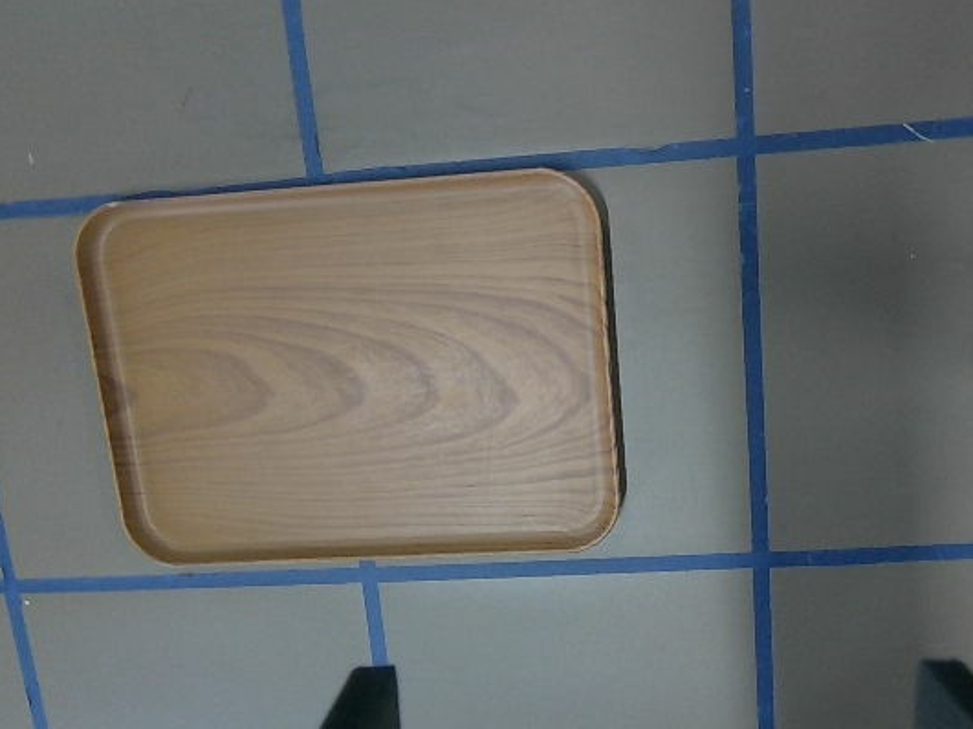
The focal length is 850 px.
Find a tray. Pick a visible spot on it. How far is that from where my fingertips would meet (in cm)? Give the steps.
Where the fingertips would meet: pixel (651, 685), depth ≈ 16.0 cm
Tray: pixel (347, 369), depth ≈ 50.9 cm
Forward = object depth − fingertip depth = 50.9 − 16.0 = 34.9 cm
Right of the fingertips ≈ -15.5 cm
Down from the fingertips ≈ -6.4 cm
Distance = √(forward² + right² + down²) = √(34.9² + (-15.5)² + (-6.4)²) = 38.7 cm
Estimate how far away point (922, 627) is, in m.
0.512
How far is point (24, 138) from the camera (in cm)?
49.8
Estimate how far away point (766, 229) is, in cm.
47.3
